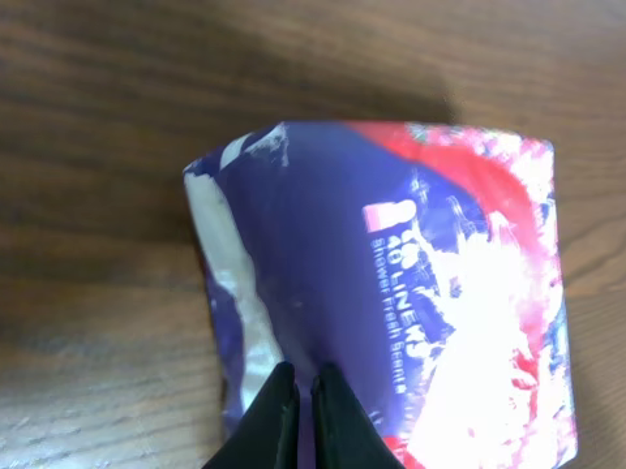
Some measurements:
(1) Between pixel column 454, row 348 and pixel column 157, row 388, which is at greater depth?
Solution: Pixel column 157, row 388.
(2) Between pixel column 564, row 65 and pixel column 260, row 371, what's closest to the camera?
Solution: Pixel column 260, row 371.
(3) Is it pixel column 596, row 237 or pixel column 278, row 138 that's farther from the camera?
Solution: Pixel column 596, row 237.
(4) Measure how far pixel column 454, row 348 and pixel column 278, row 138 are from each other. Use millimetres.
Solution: 66 mm.
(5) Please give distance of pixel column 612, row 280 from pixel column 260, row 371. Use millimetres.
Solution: 275 mm.
